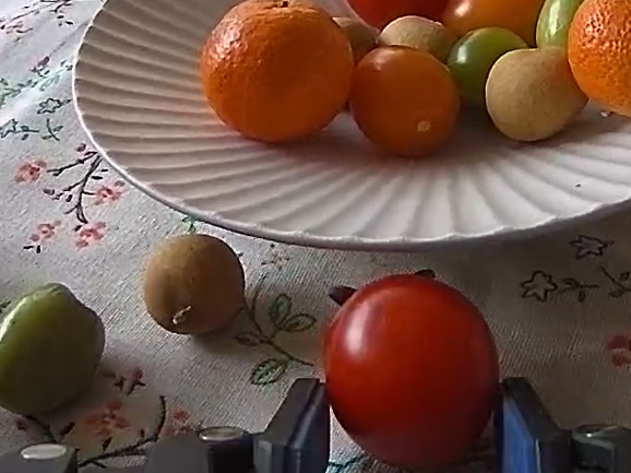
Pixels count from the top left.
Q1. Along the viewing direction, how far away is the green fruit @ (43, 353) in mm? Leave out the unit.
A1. 173

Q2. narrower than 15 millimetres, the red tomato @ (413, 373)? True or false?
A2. false

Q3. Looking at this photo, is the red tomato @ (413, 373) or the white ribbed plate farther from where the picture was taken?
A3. white ribbed plate

